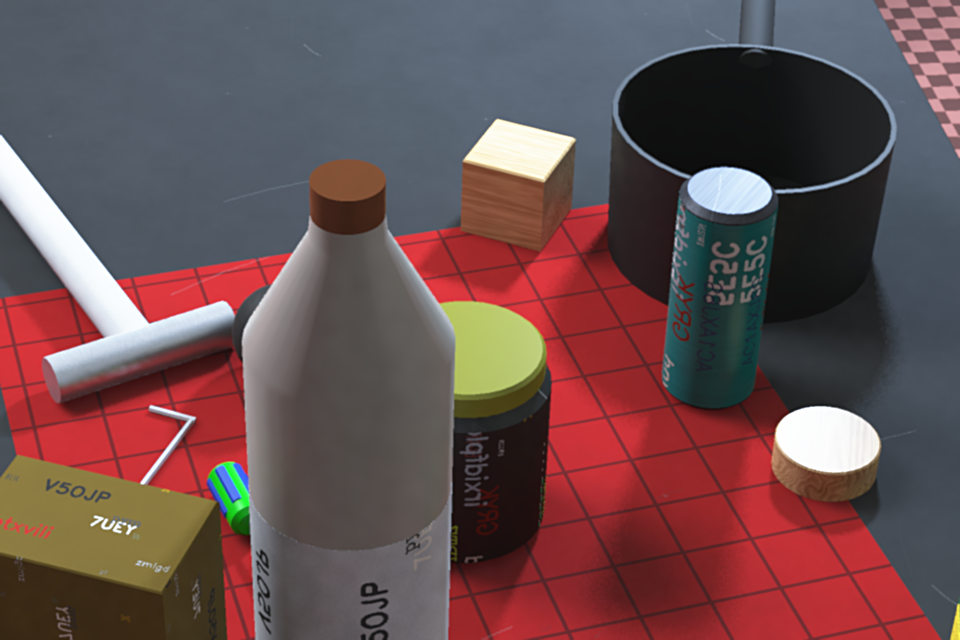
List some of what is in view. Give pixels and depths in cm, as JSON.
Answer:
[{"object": "can", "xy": [718, 287], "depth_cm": 119.9}, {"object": "hex key", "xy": [174, 443], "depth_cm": 121.4}]

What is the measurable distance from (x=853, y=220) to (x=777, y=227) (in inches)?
2.07

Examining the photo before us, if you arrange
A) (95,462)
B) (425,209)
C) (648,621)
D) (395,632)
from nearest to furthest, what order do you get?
1. (395,632)
2. (648,621)
3. (95,462)
4. (425,209)

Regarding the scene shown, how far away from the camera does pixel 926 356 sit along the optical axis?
1301 mm

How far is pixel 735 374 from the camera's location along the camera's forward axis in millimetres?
1237

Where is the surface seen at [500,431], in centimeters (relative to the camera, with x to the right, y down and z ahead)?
(1.0, 5.5, 109.2)

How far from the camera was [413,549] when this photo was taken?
3.084 feet

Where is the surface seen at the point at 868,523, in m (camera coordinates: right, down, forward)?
(0.207, 0.108, 1.182)

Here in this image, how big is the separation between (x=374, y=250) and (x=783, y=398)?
452 millimetres

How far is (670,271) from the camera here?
51.87 inches

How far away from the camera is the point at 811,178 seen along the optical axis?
4.690 ft

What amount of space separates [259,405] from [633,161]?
1.497 ft

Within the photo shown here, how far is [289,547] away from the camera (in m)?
0.94

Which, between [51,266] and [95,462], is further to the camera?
[51,266]

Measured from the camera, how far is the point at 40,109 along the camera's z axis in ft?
4.90

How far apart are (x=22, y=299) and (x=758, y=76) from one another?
479 millimetres

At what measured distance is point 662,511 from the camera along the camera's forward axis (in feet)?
3.89
